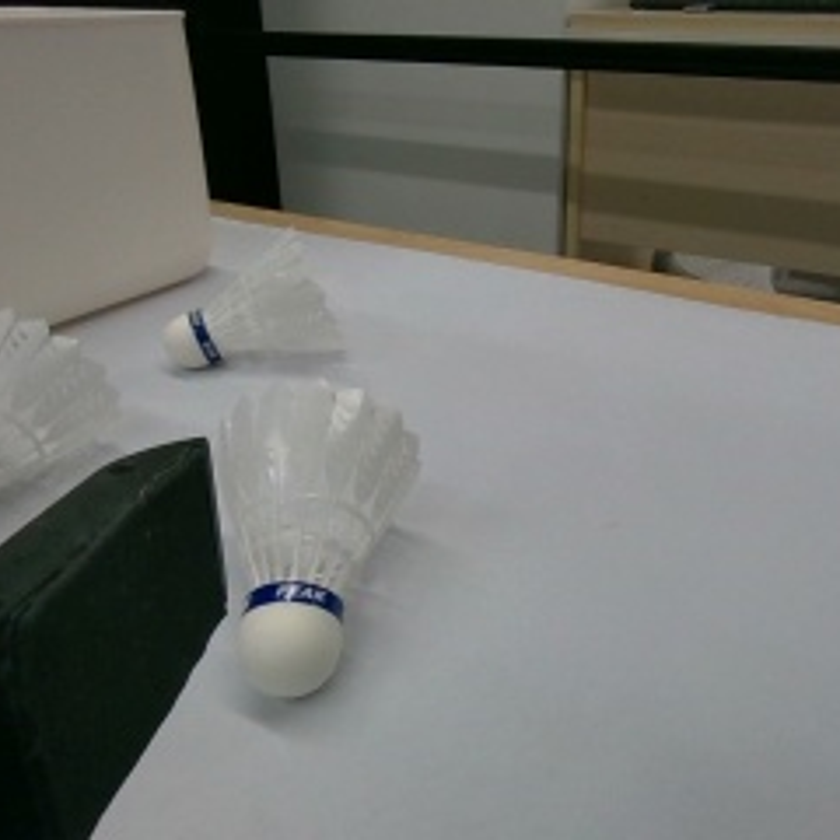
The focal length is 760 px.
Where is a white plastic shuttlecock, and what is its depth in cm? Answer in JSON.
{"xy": [316, 446], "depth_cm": 21.1}
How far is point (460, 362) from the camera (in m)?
0.37
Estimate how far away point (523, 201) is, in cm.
157.3
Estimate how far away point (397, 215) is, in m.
1.71
